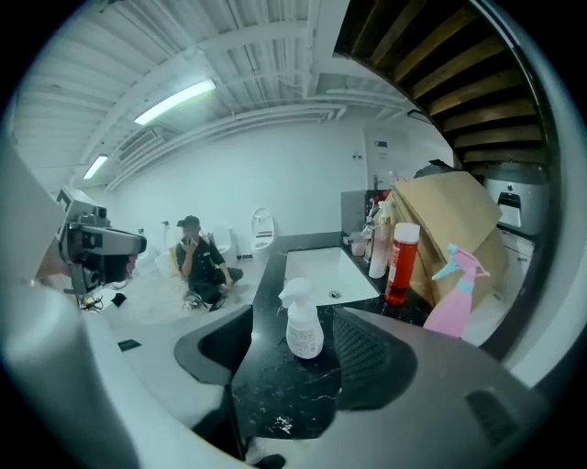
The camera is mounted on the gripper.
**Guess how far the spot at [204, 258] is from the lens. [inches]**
57.7 inches

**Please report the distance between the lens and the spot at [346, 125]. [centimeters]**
218.8 centimeters

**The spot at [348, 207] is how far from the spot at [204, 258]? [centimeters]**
167.0 centimeters

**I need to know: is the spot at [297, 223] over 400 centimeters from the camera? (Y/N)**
N

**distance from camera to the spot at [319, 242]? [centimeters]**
87.2 centimeters

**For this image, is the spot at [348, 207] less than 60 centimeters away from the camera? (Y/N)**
N

